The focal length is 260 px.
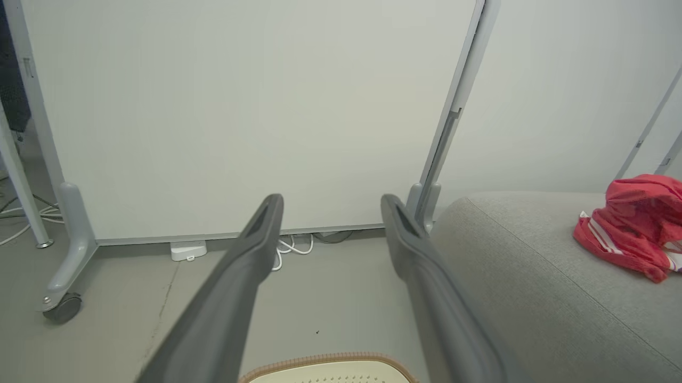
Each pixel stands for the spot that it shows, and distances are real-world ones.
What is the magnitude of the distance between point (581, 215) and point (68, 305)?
1.105 m

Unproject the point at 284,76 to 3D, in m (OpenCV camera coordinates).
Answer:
(-0.132, -0.250, 0.608)

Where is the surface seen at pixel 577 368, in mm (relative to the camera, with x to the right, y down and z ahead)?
(328, 260, 339)

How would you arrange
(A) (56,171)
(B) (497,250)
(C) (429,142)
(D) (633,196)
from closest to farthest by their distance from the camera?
1. (D) (633,196)
2. (B) (497,250)
3. (A) (56,171)
4. (C) (429,142)

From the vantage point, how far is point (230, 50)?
0.552 meters

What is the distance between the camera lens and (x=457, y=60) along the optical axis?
2.357 ft

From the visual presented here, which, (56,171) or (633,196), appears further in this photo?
(56,171)

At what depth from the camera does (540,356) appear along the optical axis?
0.389 metres

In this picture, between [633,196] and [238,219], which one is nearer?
[633,196]

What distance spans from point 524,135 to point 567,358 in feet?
2.541

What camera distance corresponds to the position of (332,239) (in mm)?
919

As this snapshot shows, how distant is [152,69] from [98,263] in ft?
1.797

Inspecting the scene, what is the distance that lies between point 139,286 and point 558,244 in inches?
36.20

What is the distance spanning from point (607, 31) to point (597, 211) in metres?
0.769

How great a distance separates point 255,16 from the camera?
1.764ft

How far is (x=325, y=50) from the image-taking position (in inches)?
23.93

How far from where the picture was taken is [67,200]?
57.4cm

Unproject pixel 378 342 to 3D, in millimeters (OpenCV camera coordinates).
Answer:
(88, 378, 606)

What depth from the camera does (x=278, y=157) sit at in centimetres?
69.5

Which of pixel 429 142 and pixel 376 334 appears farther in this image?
pixel 429 142

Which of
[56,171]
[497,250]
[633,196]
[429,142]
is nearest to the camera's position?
[633,196]

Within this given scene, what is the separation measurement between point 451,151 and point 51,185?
1.085 metres

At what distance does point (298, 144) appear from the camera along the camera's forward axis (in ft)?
2.279
